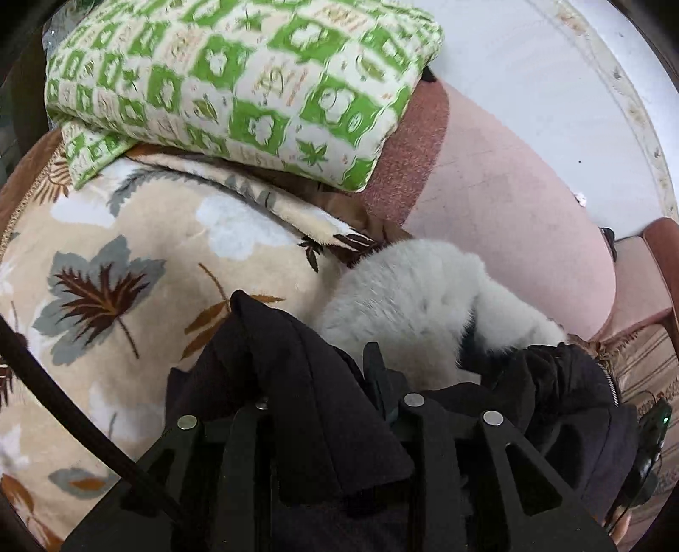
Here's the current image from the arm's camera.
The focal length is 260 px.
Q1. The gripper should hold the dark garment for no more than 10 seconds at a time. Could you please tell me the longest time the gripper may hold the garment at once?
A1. 10 seconds

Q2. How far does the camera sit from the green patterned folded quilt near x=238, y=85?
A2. About 13.1 centimeters.

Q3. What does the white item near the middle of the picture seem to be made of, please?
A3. Soft, fluffy fur or faux fur

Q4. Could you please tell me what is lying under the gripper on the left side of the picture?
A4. It is a beige blanket with a leaf print.

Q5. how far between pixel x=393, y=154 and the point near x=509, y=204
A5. About 17.0 centimeters.

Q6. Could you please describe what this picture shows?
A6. A black gripper is at a dark piece of clothing with a fluffy white item beside it, on a sofa with patterned bedding and pink cushioned backing.

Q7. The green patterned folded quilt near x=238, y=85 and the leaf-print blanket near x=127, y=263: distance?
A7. About 18.5 centimeters.

